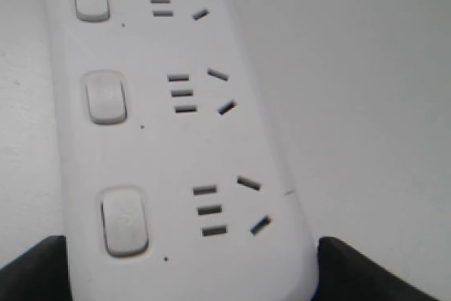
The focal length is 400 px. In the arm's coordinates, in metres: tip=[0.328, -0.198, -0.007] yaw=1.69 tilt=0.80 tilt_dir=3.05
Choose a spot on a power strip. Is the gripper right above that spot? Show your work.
Power strip: pixel (190, 246)
Where the gripper would land: (195, 282)
Offset right in the image ~ -0.005 m
Offset up in the image ~ 0.008 m
Image right, in the arm's axes = (cos(yaw), sin(yaw)) = (cos(1.69), sin(1.69)) = (-0.119, 0.993)
Image up, in the arm's axes = (-sin(yaw), cos(yaw)) = (-0.993, -0.119)
Move = offset right * image right + offset up * image up = -0.005 * (-0.119, 0.993) + 0.008 * (-0.993, -0.119) = (-0.007, -0.006) m
Target = tip + move = (0.328, -0.198) + (-0.007, -0.006) = (0.321, -0.204) m
Length of the move = sqrt((-0.007)**2 + (-0.006)**2) = 0.009 m
Lined up (within 0.02 m)? 0.009 < 0.02, so yes
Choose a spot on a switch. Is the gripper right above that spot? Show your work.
Switch: pixel (123, 212)
Where the gripper would land: (195, 282)
Offset right in the image ~ -0.023 m
Offset up in the image ~ 0.017 m
Image right, in the arm's axes = (cos(yaw), sin(yaw)) = (cos(1.69), sin(1.69)) = (-0.119, 0.993)
Image up, in the arm's axes = (-sin(yaw), cos(yaw)) = (-0.993, -0.119)
Move = offset right * image right + offset up * image up = -0.023 * (-0.119, 0.993) + 0.017 * (-0.993, -0.119) = (-0.014, -0.025) m
Target = tip + move = (0.328, -0.198) + (-0.014, -0.025) = (0.314, -0.223) m
Length of the move = sqrt((-0.014)**2 + (-0.025)**2) = 0.029 m
Lined up (within 0.02 m)? 0.029 >= 0.02, so no
